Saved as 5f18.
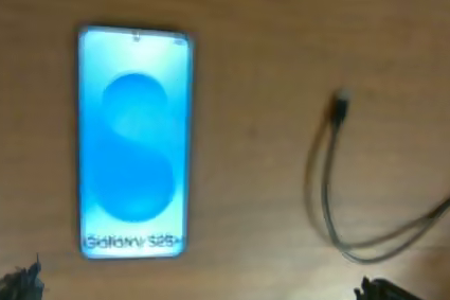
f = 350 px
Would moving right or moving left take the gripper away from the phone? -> right
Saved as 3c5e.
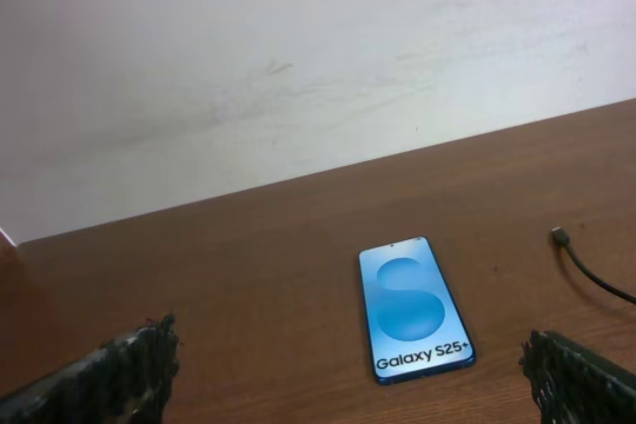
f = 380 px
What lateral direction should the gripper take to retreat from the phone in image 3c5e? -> left
